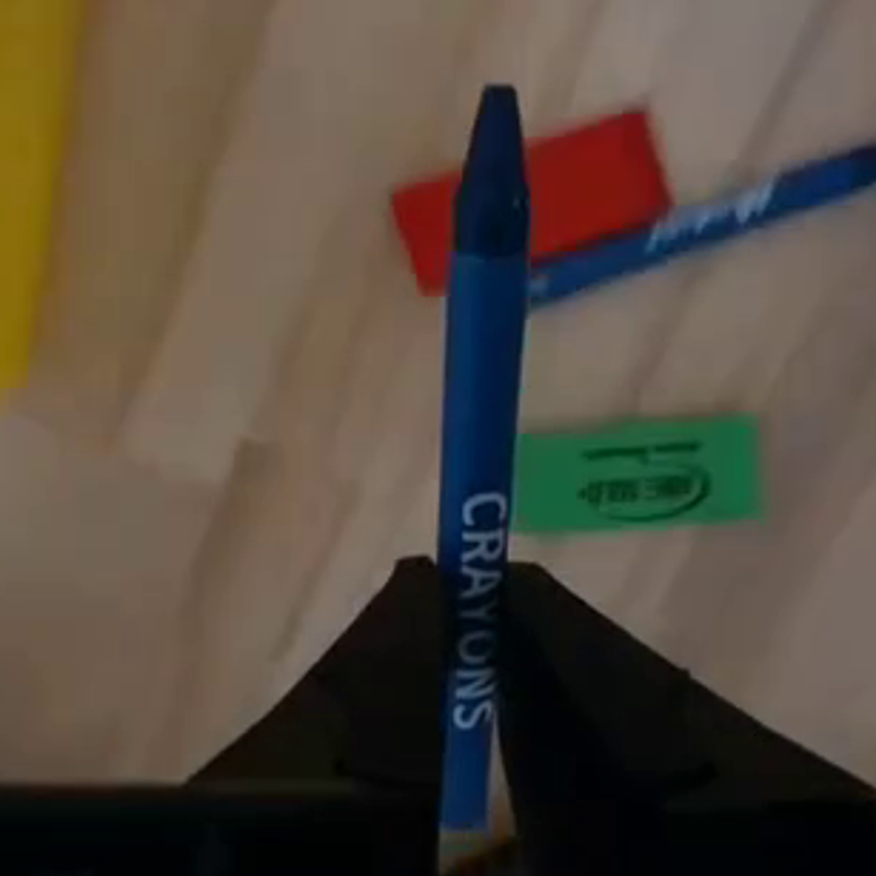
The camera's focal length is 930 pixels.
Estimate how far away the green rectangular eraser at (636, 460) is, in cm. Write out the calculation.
Real size ≈ 2.0 cm
Opposite edges: (634, 424), (640, 526)
Apparent size = √((640 - 634)² + (526 - 424)²) = 102 px
Depth = focal length × real size / apparent size = 930 × 2.0 / 102 = 18.2 cm
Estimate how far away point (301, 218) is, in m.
0.18
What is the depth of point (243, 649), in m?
0.20
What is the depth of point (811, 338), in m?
0.18
